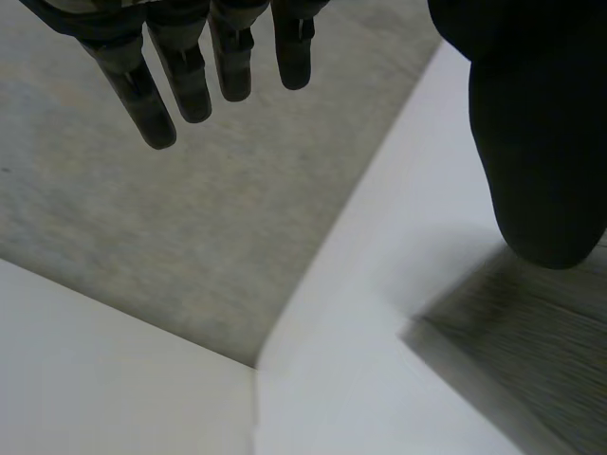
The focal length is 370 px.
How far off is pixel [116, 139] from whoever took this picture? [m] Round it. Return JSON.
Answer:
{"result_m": 0.55}
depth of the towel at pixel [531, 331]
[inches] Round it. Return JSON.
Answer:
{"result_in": 8}
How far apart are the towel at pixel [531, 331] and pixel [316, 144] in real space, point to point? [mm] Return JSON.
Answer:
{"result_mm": 451}
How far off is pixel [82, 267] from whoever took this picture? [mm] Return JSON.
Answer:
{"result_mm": 577}
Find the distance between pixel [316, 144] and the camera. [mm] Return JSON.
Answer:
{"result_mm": 594}
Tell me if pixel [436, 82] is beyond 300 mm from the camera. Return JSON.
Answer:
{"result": true}
